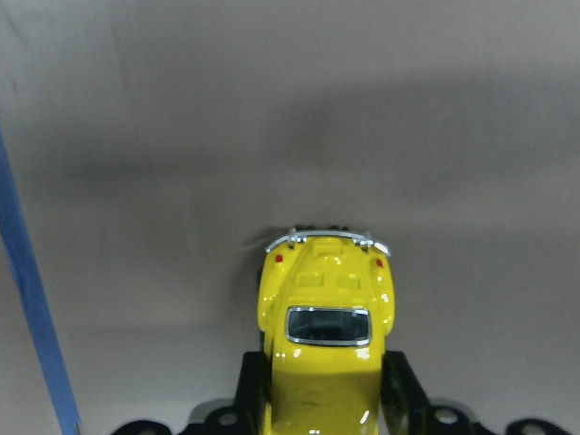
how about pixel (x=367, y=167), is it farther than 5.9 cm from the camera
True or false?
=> true
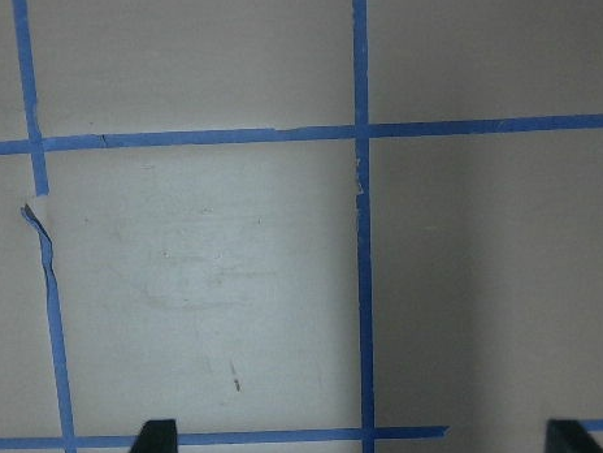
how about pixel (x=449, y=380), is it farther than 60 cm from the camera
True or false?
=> false
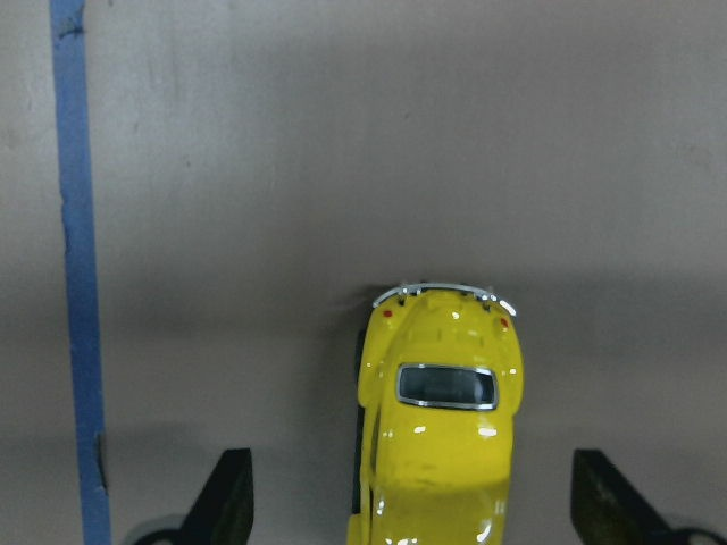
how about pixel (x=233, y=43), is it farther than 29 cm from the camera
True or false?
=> false
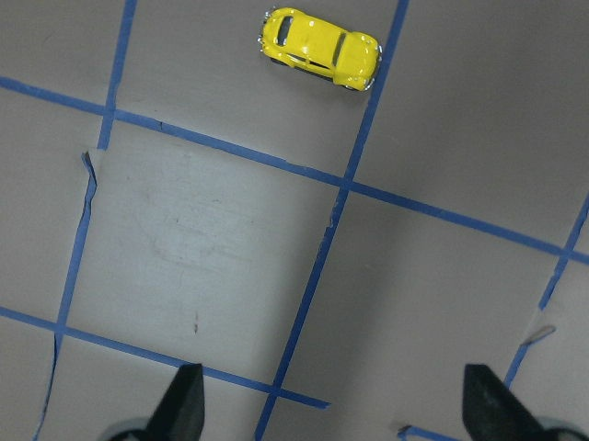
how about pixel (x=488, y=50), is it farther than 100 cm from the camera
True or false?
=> false
